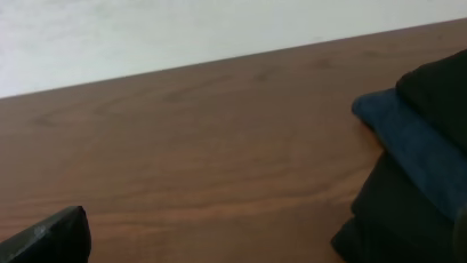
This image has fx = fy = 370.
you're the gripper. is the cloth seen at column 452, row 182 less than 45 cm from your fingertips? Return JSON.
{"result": true}
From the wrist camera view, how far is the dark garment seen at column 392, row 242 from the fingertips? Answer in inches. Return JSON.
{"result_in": 8}
